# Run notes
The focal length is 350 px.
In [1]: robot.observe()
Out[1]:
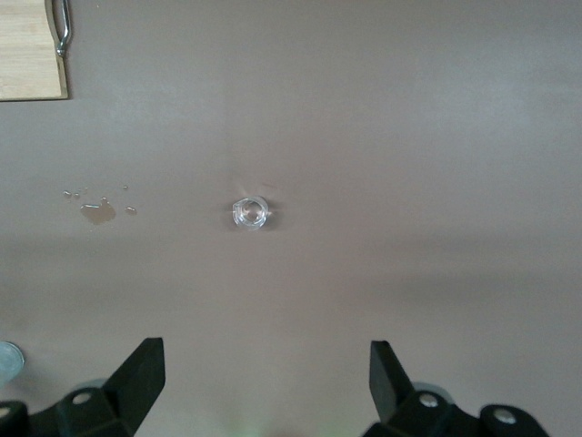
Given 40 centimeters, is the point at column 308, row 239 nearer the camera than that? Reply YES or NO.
NO

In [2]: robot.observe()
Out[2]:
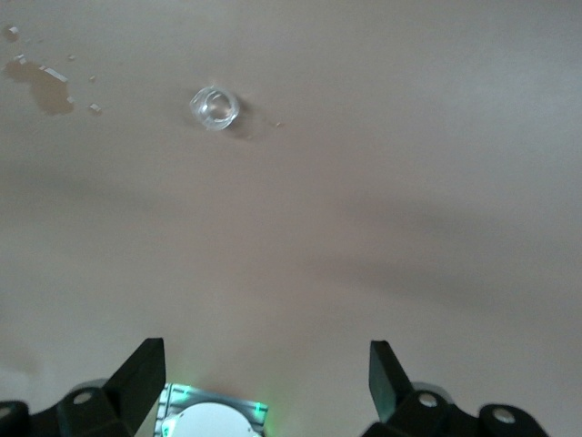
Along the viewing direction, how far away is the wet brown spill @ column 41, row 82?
45.9 centimeters

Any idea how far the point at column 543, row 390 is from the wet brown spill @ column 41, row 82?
91.3 centimeters

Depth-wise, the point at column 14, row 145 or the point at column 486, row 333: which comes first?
the point at column 14, row 145

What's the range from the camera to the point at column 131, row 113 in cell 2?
46.8 centimeters

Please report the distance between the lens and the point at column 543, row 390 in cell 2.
60.5 centimeters

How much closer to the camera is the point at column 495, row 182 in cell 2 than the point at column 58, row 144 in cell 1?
8.4 centimeters

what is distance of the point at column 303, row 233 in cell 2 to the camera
51.9 centimeters

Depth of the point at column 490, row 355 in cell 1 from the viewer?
62.1 centimeters

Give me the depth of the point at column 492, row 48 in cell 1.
52.5 centimeters

